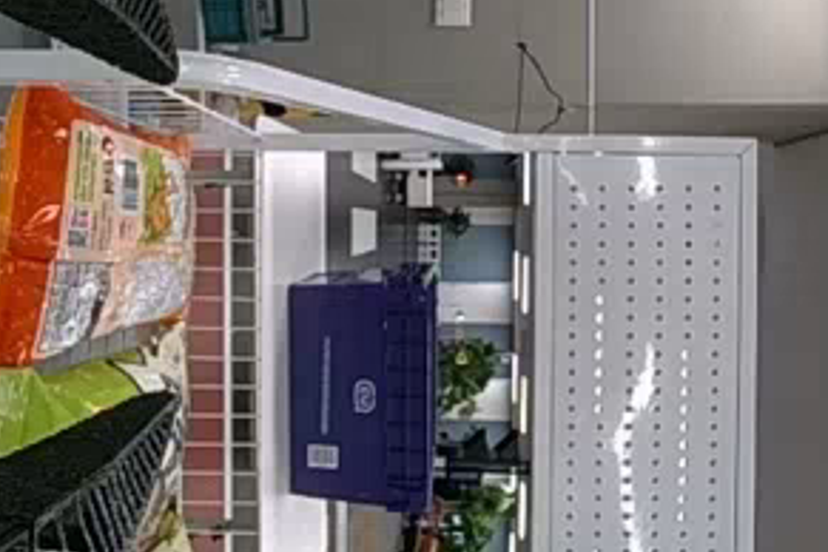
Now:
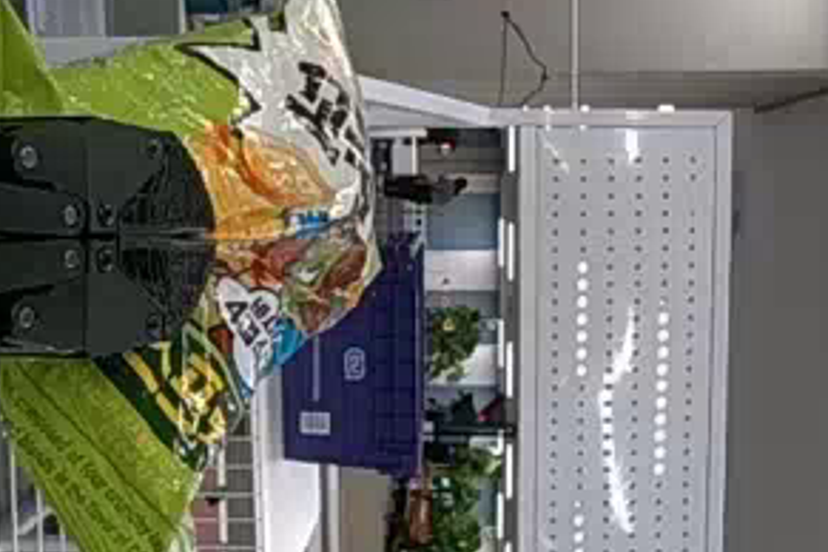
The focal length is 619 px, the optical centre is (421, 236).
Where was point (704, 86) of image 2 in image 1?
[722, 119]
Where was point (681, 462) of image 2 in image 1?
[706, 510]
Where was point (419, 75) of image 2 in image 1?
[435, 106]
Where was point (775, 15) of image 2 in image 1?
[794, 50]
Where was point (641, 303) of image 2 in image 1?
[663, 337]
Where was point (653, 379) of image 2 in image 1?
[675, 419]
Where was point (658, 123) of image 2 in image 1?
[680, 150]
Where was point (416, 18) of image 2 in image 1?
[433, 50]
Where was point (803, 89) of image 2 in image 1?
[824, 124]
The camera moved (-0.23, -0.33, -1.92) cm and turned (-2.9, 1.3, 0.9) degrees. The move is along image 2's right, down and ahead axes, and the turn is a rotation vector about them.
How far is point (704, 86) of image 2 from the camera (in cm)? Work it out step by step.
In image 1: (722, 119)
Lens distortion: small
Corrected for the turn = (722, 119) rotated by (2.9, -1.3, -0.9) degrees = (706, 83)
Parallax in y = 83 − 86 = -3 px, too small to triangulate
Depth by eye ≈ 239.2 cm
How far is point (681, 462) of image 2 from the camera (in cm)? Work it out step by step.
In image 1: (706, 510)
Lens distortion: small
Corrected for the turn = (706, 510) rotated by (2.9, -1.3, -0.9) degrees = (687, 467)
Parallax in x = 687 − 681 = 6 px, too small to triangulate
Depth by eye ≈ 58.2 cm
